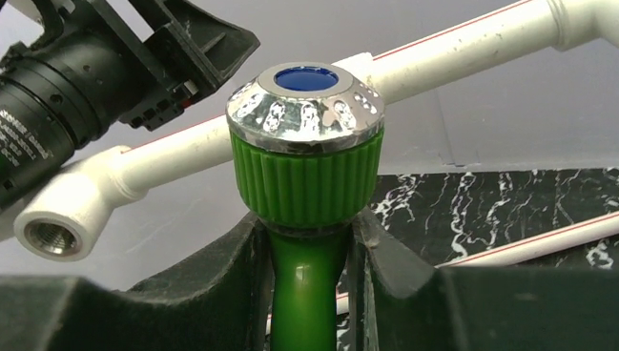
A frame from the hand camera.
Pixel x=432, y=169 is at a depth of 74 centimeters.
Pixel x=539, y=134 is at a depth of 61 centimeters.
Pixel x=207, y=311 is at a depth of 7 centimeters.
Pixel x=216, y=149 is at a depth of 22 centimeters.
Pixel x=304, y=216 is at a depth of 10 centimeters.
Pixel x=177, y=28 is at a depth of 25 centimeters.
